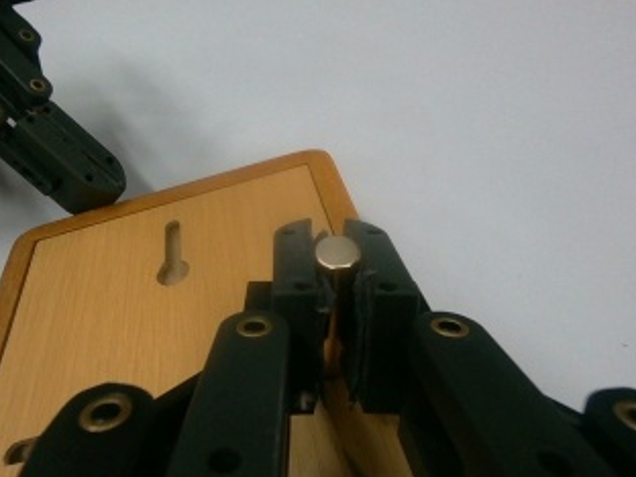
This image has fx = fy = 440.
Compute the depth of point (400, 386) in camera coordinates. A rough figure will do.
8 cm
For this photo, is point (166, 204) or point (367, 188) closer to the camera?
point (166, 204)
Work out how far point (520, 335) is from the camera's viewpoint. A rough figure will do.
15 cm
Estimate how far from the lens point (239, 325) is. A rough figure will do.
7 cm
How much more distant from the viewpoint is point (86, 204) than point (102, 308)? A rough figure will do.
4 cm
